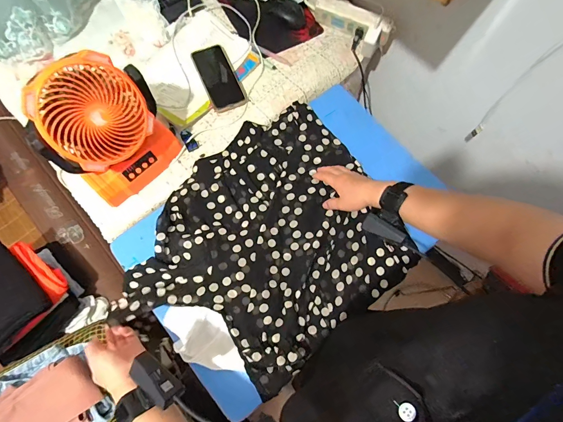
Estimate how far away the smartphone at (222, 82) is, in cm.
69.4
